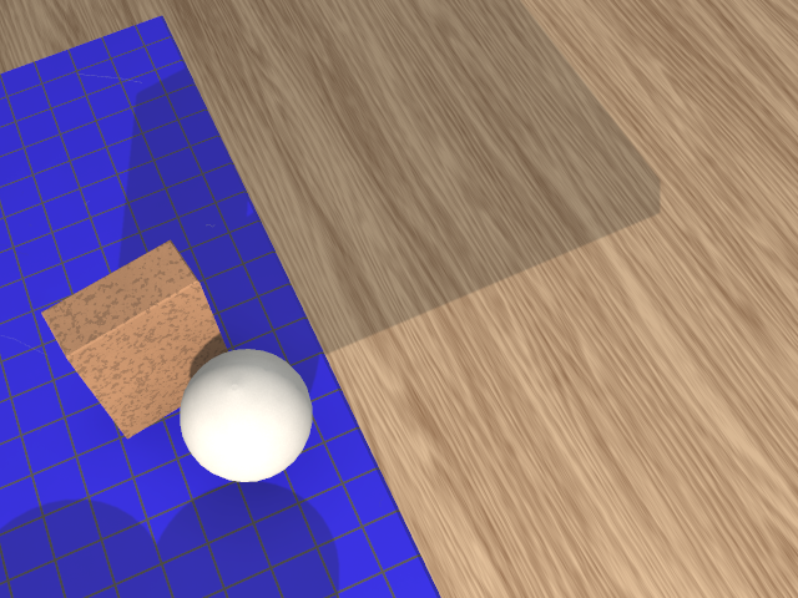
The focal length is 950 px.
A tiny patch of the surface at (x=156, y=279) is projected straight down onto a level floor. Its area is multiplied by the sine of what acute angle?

90 degrees.

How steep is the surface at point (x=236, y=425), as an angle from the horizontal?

33 degrees.

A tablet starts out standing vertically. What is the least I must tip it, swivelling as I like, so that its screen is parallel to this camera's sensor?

60 degrees.

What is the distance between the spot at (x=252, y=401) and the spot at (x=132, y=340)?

6 centimeters.

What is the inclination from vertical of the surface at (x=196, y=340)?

0 degrees.

